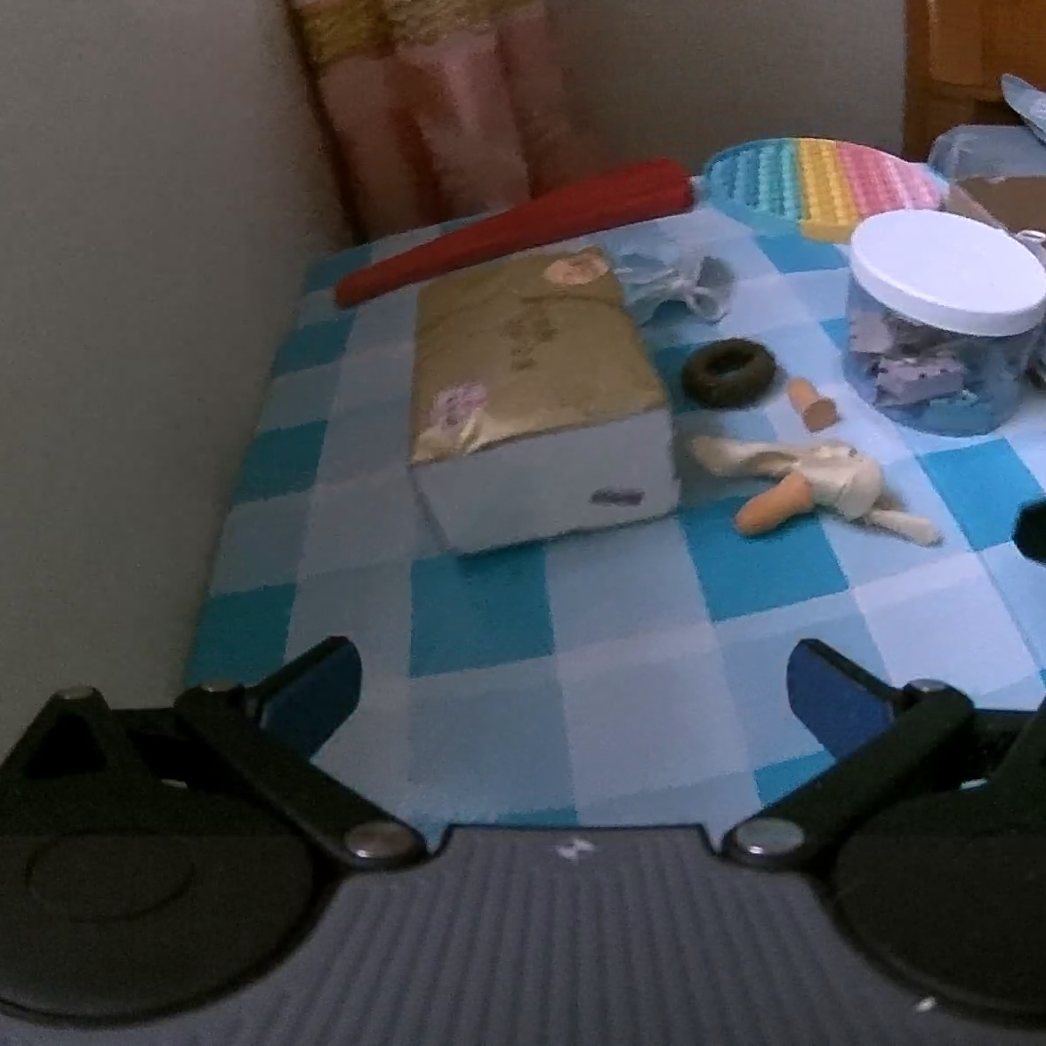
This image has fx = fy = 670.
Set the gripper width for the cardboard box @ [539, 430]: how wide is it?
about 0.091m

